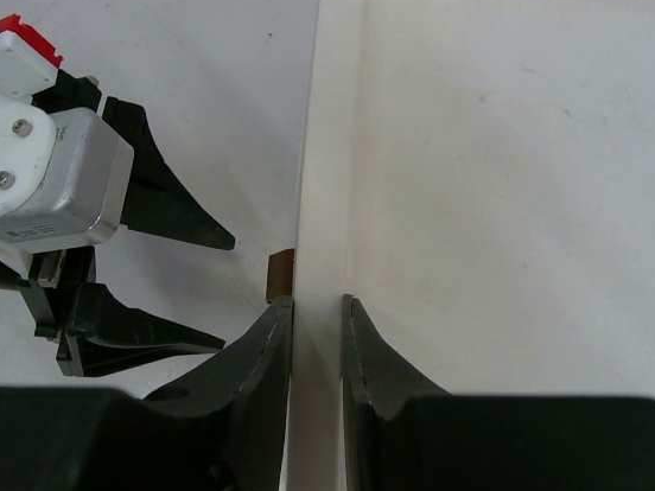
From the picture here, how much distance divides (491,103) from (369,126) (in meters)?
0.050

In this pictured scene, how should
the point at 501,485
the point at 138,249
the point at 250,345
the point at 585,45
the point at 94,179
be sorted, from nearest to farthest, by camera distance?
1. the point at 501,485
2. the point at 250,345
3. the point at 94,179
4. the point at 585,45
5. the point at 138,249

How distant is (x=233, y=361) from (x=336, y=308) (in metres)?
0.051

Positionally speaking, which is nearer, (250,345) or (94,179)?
(250,345)

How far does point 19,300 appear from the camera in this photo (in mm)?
366

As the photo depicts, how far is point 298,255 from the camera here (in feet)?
0.463

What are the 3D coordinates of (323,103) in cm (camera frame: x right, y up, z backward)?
(-0.1, 4.6, -15.4)

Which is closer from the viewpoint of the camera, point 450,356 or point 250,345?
point 250,345

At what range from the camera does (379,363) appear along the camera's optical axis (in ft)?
0.294

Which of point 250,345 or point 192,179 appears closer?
point 250,345

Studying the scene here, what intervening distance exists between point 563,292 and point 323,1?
5.34 inches

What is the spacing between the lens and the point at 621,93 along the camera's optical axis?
0.186 meters

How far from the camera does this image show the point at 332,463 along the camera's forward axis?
0.126 meters

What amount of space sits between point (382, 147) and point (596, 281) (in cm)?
9.5

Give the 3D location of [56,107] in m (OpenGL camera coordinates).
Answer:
(-0.093, 0.047, -0.161)

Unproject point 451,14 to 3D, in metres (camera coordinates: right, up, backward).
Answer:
(0.050, 0.093, -0.186)

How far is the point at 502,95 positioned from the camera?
0.181m

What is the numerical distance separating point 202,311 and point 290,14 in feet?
0.892

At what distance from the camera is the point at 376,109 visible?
0.172 metres

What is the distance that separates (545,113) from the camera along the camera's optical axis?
0.594 feet

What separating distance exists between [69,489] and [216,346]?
0.847ft

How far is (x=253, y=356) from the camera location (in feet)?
0.307

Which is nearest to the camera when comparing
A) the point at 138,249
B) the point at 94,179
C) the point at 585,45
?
the point at 94,179
